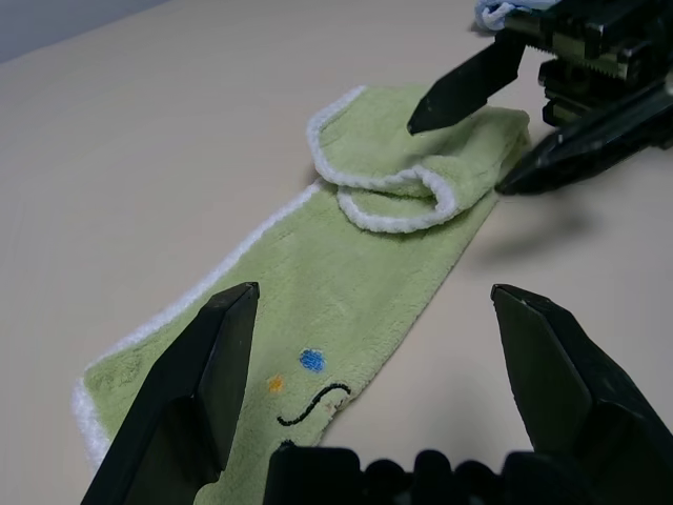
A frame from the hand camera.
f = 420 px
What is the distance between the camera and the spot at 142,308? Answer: 25 cm.
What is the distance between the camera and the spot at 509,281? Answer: 22 cm.
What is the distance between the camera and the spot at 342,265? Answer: 24 cm.
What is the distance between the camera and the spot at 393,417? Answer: 18 cm.
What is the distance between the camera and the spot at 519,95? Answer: 37 cm.
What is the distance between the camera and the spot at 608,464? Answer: 7 cm.
